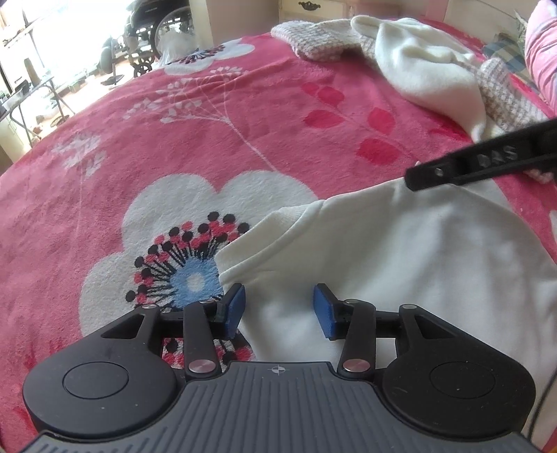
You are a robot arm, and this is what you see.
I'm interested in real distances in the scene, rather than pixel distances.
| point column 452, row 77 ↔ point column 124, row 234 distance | 46.1 cm |
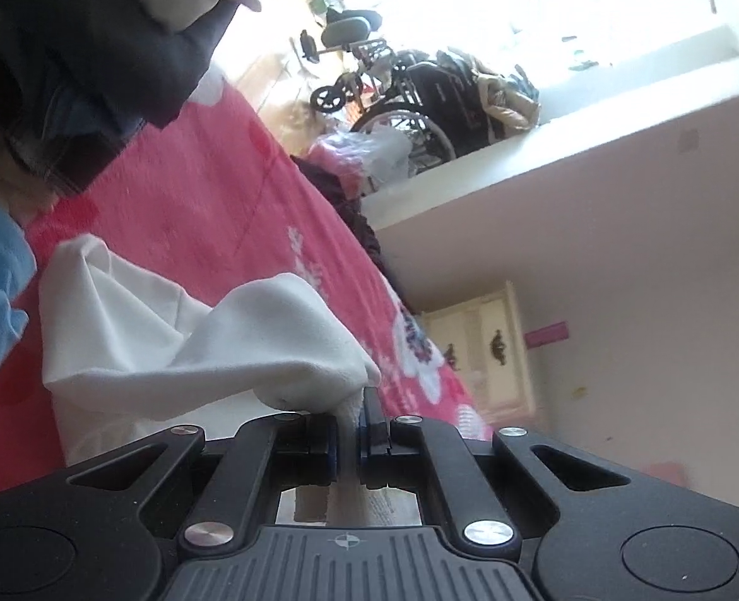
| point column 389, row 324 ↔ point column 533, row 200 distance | 117.3 cm |
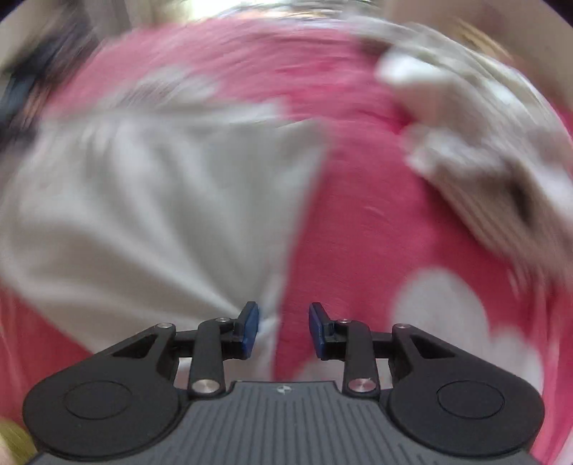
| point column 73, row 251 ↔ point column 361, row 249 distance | 23.8 cm |
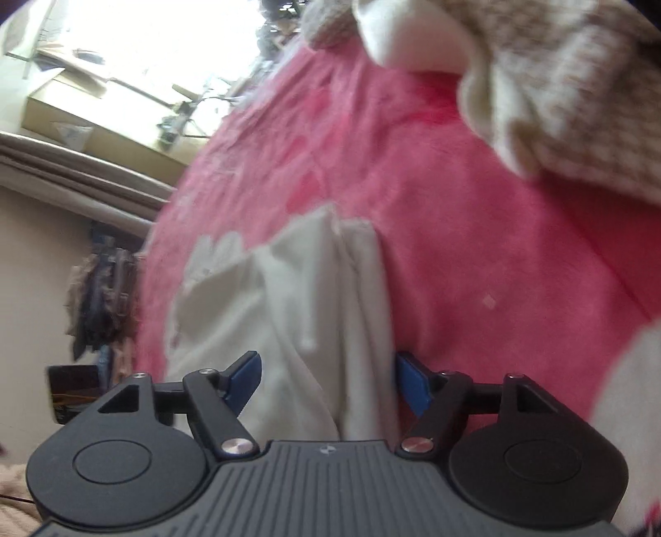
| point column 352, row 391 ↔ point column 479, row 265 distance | 8.6 cm |
